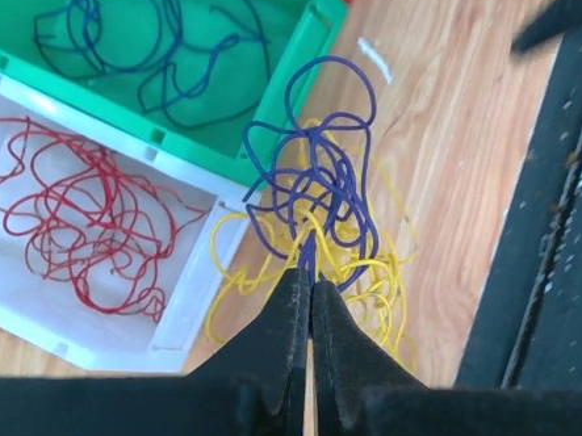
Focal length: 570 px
Say the depth of pixel <431, 427>.
33 mm
Please report the distance between the lens and pixel <51, 256>.
367 mm
I want to know how far pixel <176, 271> is from the camera.
365 mm
Estimate the distance that separates pixel <555, 87> and pixel <51, 256>.
343 mm
Compute the depth of pixel <206, 210> in camera coordinates.
368 mm
